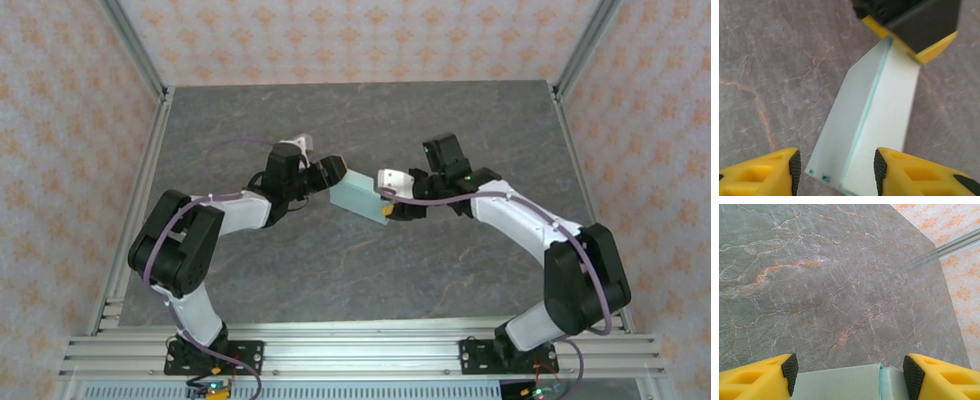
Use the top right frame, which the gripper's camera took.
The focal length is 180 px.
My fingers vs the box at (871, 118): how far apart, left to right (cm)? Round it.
right 3 cm
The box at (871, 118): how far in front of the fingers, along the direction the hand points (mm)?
~46 mm
